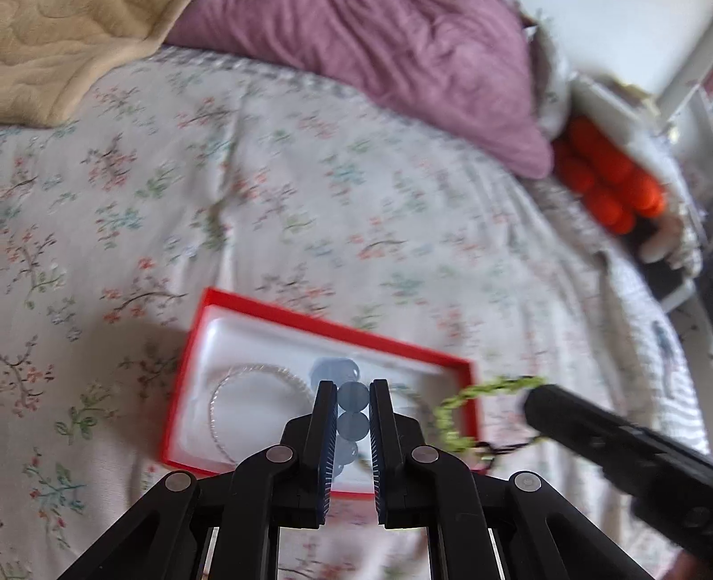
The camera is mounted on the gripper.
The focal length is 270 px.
Verify: point (461, 465) has smaller depth from the camera than point (274, 32).
yes
In this picture, how far from the camera is point (532, 244)? Tell me briefly.
42.0 centimetres or so.
So how far away from us is point (194, 264) in this picture? Tell me briefly.
Depth: 21.8 centimetres.
How far is point (136, 71) from me, looking through this camera? Tell me briefly.
Around 25.3 centimetres.
I'd like to know the distance between point (532, 244) and point (440, 207). Tell me briefly.
About 16.7 centimetres.
What's the distance to point (549, 313) from the camera position? Tell me briefly.
Looks like 38.5 centimetres.
